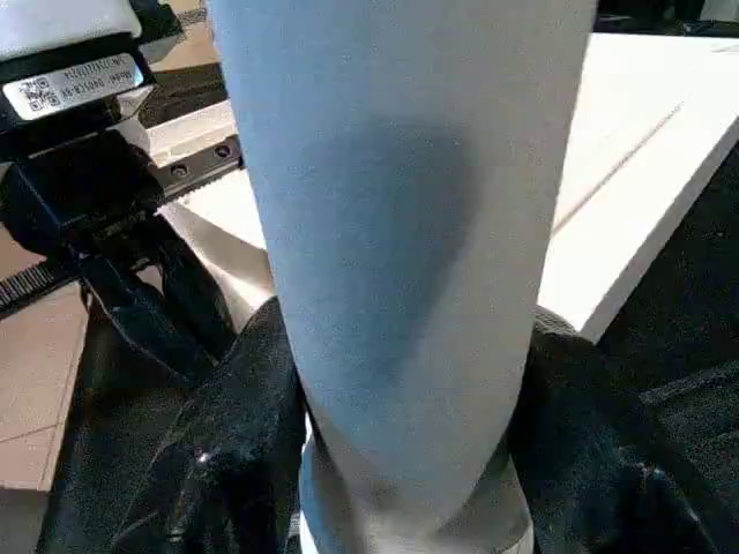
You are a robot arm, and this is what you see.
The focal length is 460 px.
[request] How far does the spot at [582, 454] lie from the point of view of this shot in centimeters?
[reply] 6.6
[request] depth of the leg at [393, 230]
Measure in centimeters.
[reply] 5.0
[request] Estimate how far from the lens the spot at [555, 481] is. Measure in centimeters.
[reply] 7.3
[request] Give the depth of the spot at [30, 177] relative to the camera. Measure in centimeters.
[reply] 18.2
